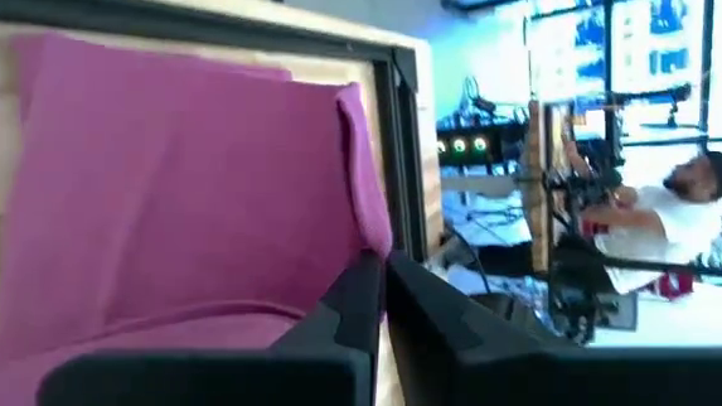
In camera coordinates, pixel [437, 380] has a depth of 6.6 cm.
Out of the napkin at [183, 197] and pixel [17, 309], the one further from the camera is the napkin at [183, 197].
Pixel [480, 145] has a depth from the camera of 215.9 cm.
Straight-line distance, the napkin at [183, 197] to pixel [694, 305]: 349.3 cm.
The range from the camera to pixel [194, 0] is 29.6 cm.
In the depth comparison of pixel [66, 4] and pixel [694, 305], the closer one is pixel [66, 4].
Pixel [24, 148] sits 21.1 cm from the camera.
Going straight from pixel [194, 0] to pixel [17, 309] covers 23.2 cm.
